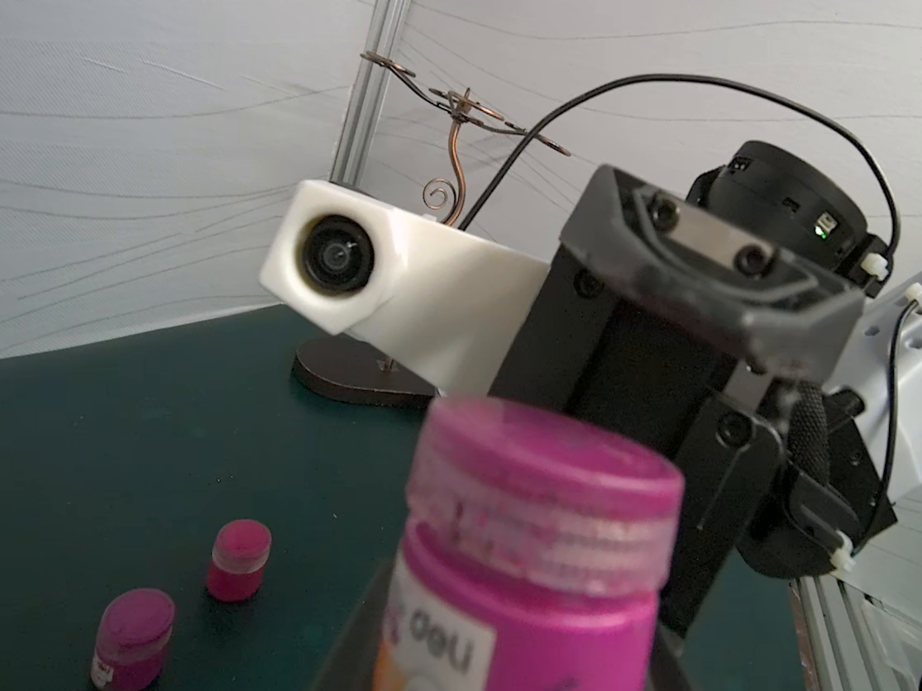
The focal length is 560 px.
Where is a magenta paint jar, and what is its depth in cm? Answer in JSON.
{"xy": [541, 527], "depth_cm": 6.2}
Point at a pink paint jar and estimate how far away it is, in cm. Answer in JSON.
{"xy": [138, 617], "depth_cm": 28.7}
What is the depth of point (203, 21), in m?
0.545
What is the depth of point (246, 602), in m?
0.354
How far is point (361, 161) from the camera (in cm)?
80.3
